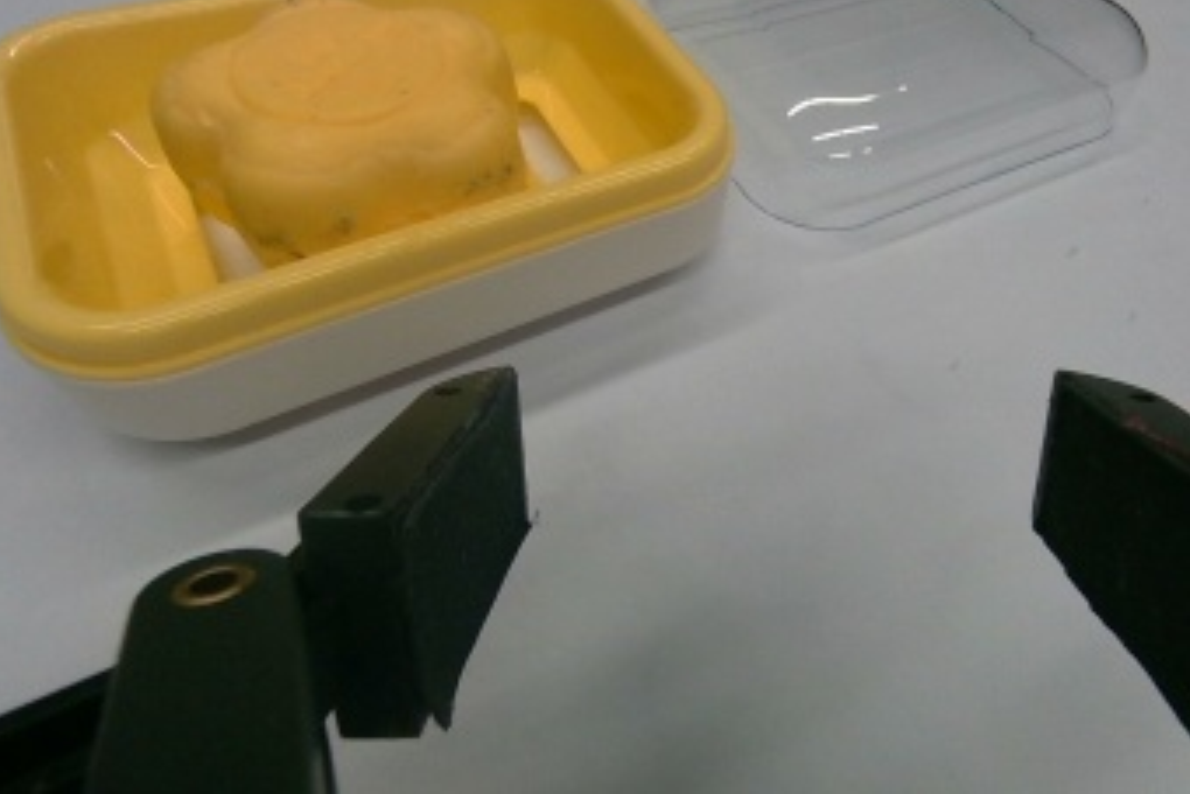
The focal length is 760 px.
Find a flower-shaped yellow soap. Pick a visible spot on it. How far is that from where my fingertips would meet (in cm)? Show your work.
Where the fingertips would meet: at (772, 425), depth ~ 11.4 cm
Flower-shaped yellow soap: at (334, 120), depth ~ 12.6 cm
Ahead = object depth - fingertip depth = 12.6 - 11.4 = 1.2 cm
Right of the fingertips ~ -7.2 cm
Down from the fingertips ~ -5.0 cm
Total distance = sqrt(ahead**2 + right**2 + down**2) = sqrt(1.2**2 + (-7.2)**2 + (-5.0)**2) = 8.8 cm
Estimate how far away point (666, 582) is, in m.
0.135
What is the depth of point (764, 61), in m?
0.228
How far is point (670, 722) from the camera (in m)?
0.122
